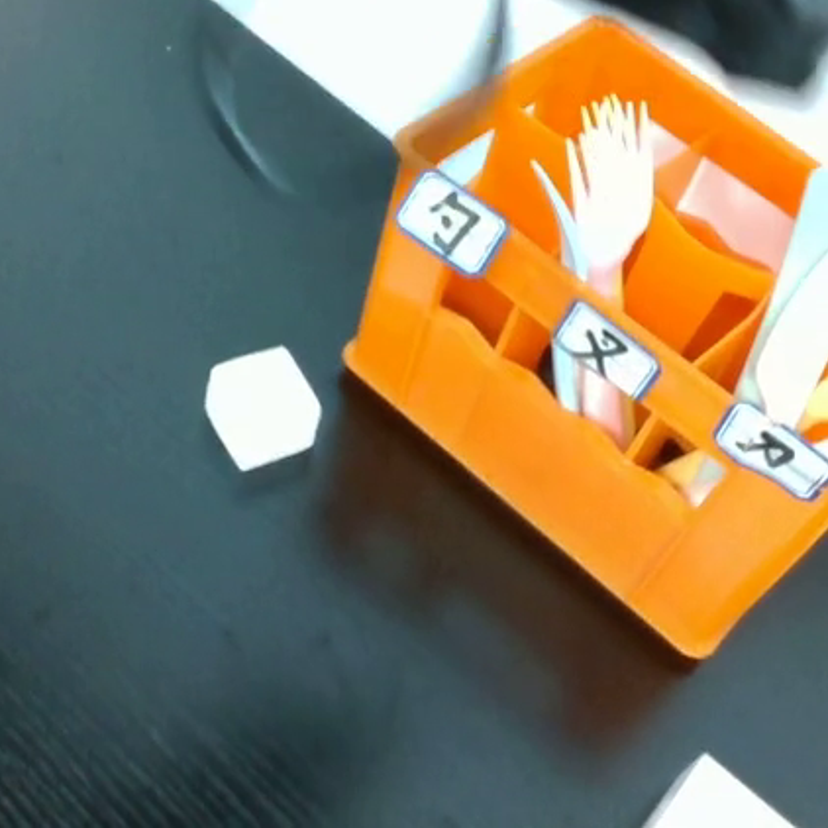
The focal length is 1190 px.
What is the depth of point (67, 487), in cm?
45.3
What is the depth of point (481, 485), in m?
0.50
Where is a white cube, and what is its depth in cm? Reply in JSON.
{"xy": [263, 407], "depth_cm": 47.2}
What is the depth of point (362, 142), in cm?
59.8
